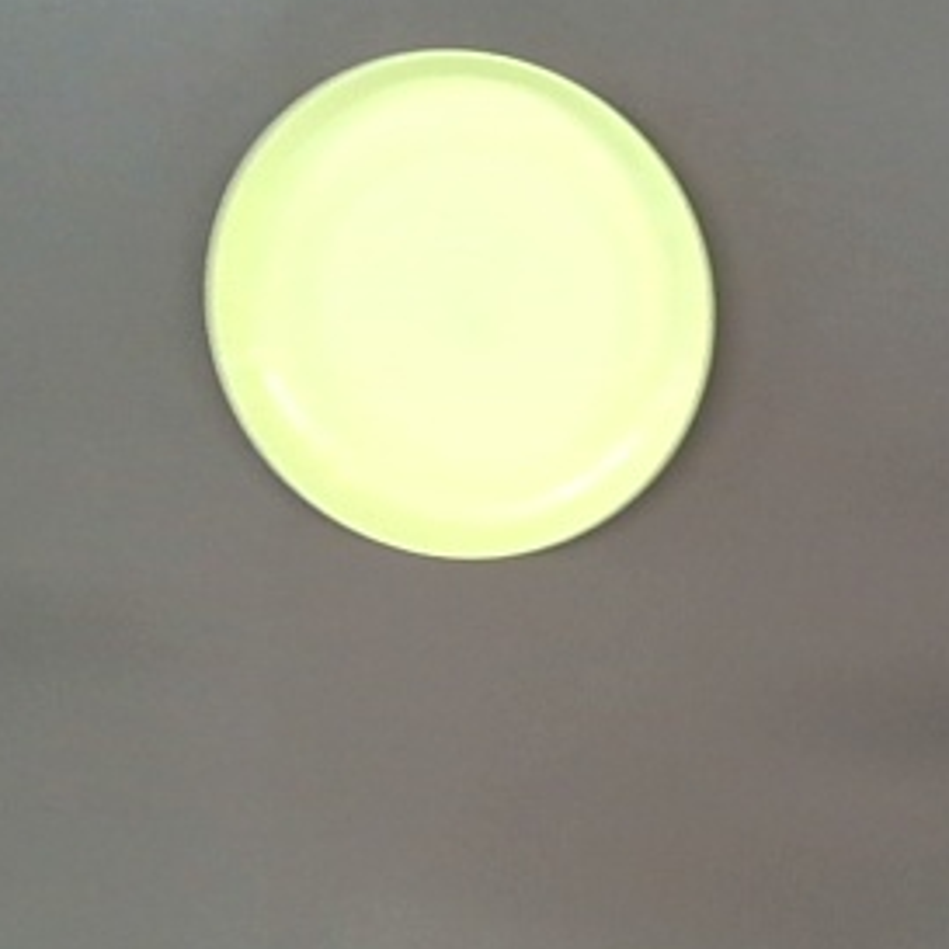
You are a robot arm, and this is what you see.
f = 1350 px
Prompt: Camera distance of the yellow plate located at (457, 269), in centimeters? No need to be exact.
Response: Approximately 50 cm.

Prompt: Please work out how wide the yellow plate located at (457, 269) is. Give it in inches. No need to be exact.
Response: Approximately 7 in.

